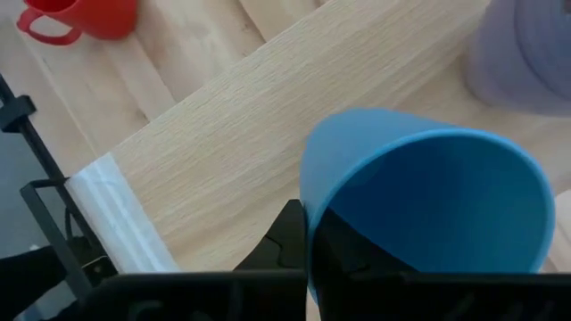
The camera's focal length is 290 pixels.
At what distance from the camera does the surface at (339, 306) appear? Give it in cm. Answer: 7
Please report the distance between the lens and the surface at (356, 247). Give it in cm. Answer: 7
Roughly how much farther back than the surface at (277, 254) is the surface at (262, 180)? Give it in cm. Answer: 15
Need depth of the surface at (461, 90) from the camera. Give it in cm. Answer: 20
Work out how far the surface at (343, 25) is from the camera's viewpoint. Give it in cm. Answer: 21
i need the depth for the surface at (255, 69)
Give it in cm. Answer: 22
